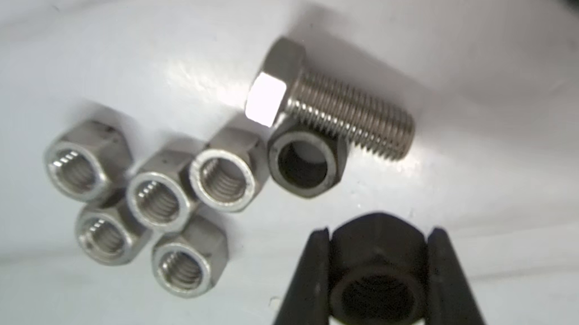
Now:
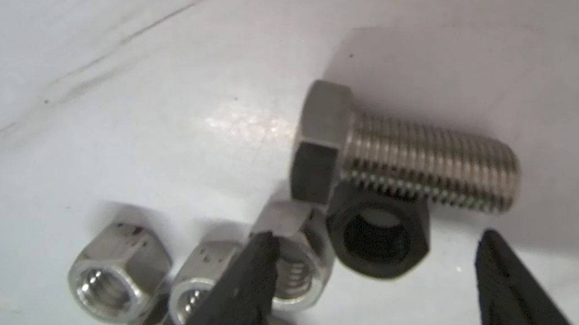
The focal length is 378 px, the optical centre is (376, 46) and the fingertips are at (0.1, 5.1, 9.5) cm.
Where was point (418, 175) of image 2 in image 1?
[342, 122]
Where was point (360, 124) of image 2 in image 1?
[306, 76]
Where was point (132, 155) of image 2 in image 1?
[119, 66]
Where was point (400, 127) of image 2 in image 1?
[336, 84]
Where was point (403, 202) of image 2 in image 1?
[327, 139]
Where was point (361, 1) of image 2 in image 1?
out of view
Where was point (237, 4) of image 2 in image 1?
out of view
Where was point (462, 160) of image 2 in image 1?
[374, 117]
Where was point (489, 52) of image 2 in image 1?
[411, 45]
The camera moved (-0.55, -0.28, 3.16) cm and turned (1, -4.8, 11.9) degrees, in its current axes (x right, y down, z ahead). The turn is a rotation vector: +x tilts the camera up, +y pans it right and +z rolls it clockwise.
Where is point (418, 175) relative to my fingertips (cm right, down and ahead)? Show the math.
In image 1: (342, 122)
Lens distortion: small
Without the rotation = (342, 122) rotated by (-1, 4.8, -11.9) degrees = (391, 131)
Disparity in y = 131 - 175 = -44 px
Pixels from centre = 131 - 46 = 85 px
Depth = (focal length * move down - pixels from centre * move ahead) / disparity = (378 * (-0.28) - 85 * 3.16) / (-44) = (-105.84 - 268.6) / (-44) = -374.44 / (-44) = 8.5 cm
Right of the camera: about 0.9 cm
Down from the camera: about 2.7 cm
Offset = (right, down, depth) - fingertips = (0.9, 2.7, 8.5) - (0.1, 5.1, 9.5) = (0.8, -2.4, -1.0) cm
Between the fingers? no
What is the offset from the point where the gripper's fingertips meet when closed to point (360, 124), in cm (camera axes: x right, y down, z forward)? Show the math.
In image 1: (306, 76)
Lens distortion: small
Without the rotation = (306, 76) rotated by (-1, 4.8, -11.9) degrees = (346, 93)
Disparity in y = 93 - 124 = -31 px
Pixels from centre = 93 - 46 = 47 px
Depth = (focal length * move down - pixels from centre * move ahead) / disparity = (378 * (-0.28) - 47 * 3.16) / (-31) = (-105.84 - 148.52) / (-31) = -254.36 / (-31) = 8.2 cm
Right of the camera = (x - centre x) * depth / focal length = (360 - 376) * 8.2 / 378 = -0.3 cm
Down from the camera = (y - centre y) * depth / focal length = (124 - 46) * 8.2 / 378 = 1.7 cm
Offset = (right, down, depth) - fingertips = (-0.3, 1.7, 8.2) - (0.1, 5.1, 9.5) = (-0.4, -3.4, -1.3) cm
Between the fingers? no
